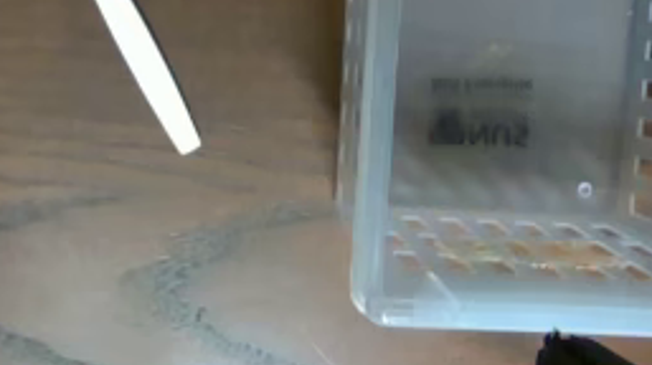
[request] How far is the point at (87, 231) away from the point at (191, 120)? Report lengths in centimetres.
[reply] About 5.4 centimetres
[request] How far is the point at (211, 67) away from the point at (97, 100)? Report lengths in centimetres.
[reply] About 4.2 centimetres
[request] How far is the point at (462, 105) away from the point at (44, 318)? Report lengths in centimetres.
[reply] About 16.8 centimetres
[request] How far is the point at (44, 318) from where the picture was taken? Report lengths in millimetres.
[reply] About 290 millimetres
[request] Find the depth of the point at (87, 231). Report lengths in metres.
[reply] About 0.288 metres
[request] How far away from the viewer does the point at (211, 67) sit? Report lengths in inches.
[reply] About 11.3 inches
